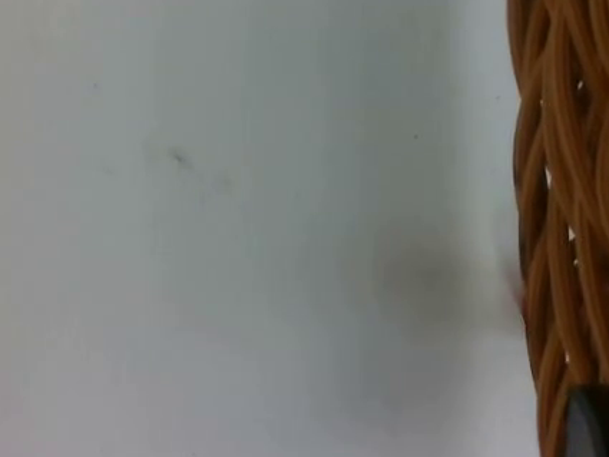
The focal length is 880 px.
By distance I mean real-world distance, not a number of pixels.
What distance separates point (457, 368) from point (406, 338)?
0.027 metres

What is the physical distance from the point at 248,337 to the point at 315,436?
44mm

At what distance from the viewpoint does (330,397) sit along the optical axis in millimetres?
319

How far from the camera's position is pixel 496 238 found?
36.2 cm

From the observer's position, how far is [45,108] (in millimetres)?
280

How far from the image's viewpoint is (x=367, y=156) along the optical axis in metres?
0.337

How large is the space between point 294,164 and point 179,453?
0.108 metres

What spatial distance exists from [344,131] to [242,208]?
0.175 ft

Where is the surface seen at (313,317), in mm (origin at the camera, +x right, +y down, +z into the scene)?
(3, 32, 318)

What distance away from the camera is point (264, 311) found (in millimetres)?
310

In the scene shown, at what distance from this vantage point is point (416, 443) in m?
0.335

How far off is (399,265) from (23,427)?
0.482ft

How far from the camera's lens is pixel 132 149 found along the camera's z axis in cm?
29.2

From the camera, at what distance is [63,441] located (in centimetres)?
27.3

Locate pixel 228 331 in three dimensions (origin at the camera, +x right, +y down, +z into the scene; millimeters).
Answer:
(-26, 35, 302)

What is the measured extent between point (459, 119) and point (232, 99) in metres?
0.102

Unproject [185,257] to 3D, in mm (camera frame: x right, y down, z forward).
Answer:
(-40, 10, 297)

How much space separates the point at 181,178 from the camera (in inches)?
11.78
